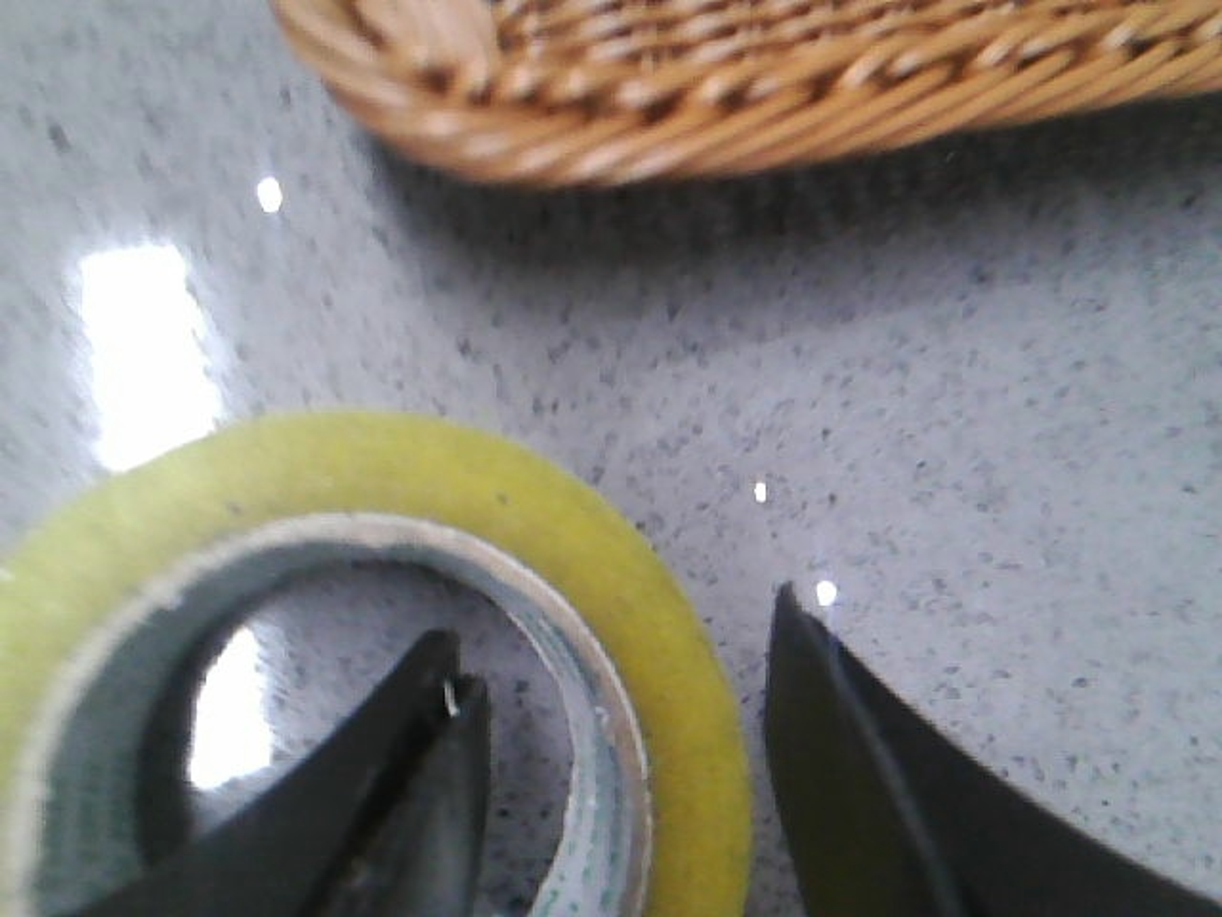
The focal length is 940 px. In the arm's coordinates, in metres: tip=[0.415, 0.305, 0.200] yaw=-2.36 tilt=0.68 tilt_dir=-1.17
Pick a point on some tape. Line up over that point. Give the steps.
Tape: at (447, 491)
Spot straight below the gripper: (591, 695)
Offset right in the image ≈ -0.021 m
Offset up in the image ≈ 0.028 m
Image right, in the arm's axes = (cos(yaw), sin(yaw)) = (cos(-2.36), sin(-2.36)) = (-0.710, -0.704)
Image up, in the arm's axes = (-sin(yaw), cos(yaw)) = (0.704, -0.710)
Move = offset right * image right + offset up * image up = -0.021 * (-0.710, -0.704) + 0.028 * (0.704, -0.710) = (0.035, -0.005) m
Goal = tip + move = (0.415, 0.305) + (0.035, -0.005) = (0.450, 0.300) m
Distance to move = sqrt(0.035^2 + (-0.005)^2) = 0.035 m
Lined up before the move (within 0.02 m)? 0.035 >= 0.02, so no
